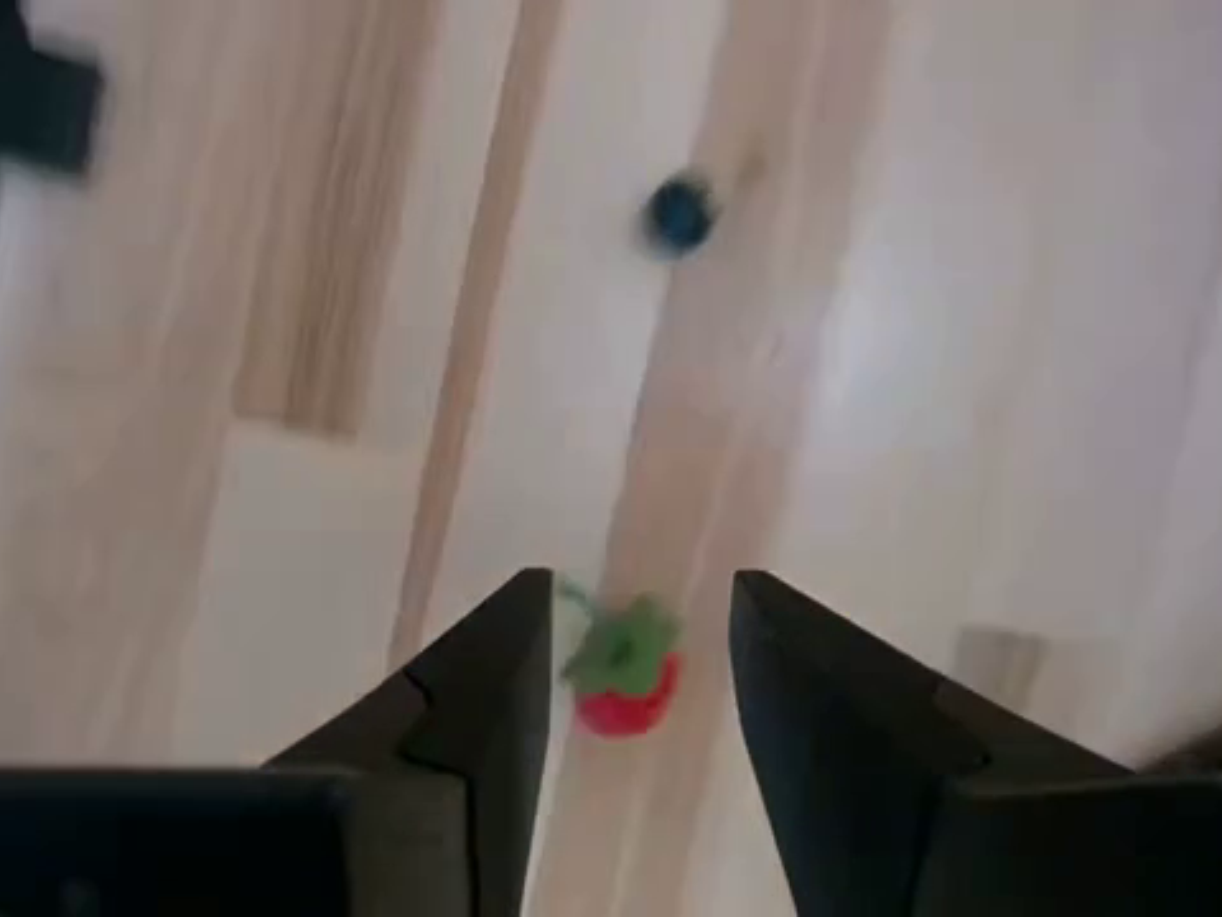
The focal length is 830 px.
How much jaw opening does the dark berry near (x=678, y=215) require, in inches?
0.7 in

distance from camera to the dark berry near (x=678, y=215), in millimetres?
182 mm

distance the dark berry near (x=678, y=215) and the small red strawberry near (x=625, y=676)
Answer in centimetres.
10.1 cm

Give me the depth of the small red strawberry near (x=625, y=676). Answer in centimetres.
18.1 cm

